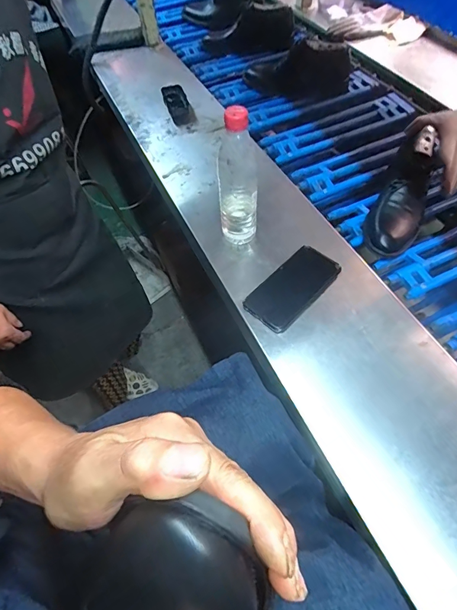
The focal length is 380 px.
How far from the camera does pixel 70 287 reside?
757mm

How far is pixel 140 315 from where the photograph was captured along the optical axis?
1.053 metres

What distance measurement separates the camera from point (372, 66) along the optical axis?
1.089 meters

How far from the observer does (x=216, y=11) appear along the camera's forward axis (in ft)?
4.142

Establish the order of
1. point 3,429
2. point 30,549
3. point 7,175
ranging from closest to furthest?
point 3,429, point 30,549, point 7,175

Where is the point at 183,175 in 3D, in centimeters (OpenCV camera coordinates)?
(-9.6, -27.4, 79.5)

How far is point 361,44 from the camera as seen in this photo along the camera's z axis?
1.118 meters

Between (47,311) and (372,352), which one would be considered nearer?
(372,352)

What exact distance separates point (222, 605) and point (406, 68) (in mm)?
1333

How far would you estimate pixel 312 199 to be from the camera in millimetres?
798

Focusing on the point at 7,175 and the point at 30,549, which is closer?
the point at 30,549

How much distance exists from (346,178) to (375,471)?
0.619 metres

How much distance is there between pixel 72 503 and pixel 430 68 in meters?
1.360

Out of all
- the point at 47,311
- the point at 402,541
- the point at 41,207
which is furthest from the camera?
the point at 47,311

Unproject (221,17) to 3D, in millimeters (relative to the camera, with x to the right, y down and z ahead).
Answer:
(-23, -955, 1248)

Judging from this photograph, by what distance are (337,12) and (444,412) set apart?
1354 millimetres

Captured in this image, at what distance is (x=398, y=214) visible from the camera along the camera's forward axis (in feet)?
2.275

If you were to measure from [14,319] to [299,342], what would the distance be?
19.31 inches

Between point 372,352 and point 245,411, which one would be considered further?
point 372,352

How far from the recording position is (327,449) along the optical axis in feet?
1.568

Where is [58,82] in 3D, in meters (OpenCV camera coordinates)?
(-0.576, -0.755, 1.271)

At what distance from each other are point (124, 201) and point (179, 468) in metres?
2.097

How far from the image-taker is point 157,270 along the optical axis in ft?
5.337
